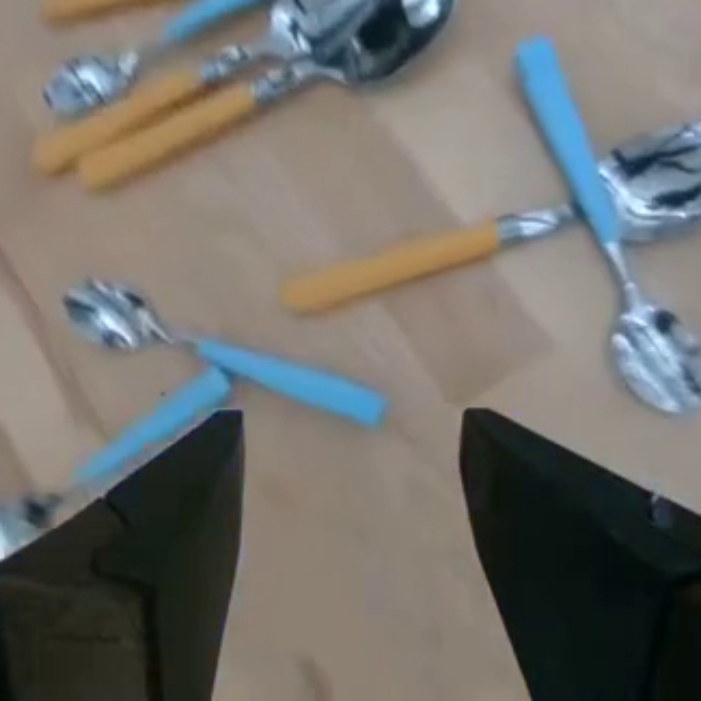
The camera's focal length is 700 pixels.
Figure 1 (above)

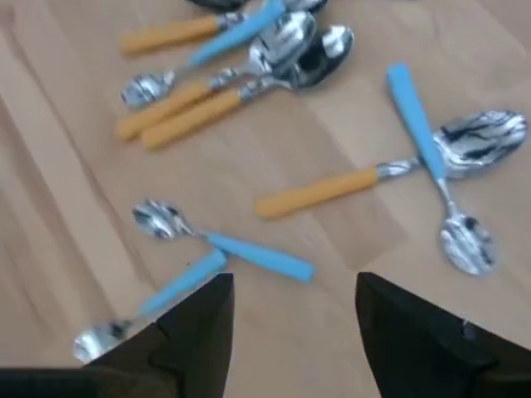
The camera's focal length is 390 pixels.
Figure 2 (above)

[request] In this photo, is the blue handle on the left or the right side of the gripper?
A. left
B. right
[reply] B
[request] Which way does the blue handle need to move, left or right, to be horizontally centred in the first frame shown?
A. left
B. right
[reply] A
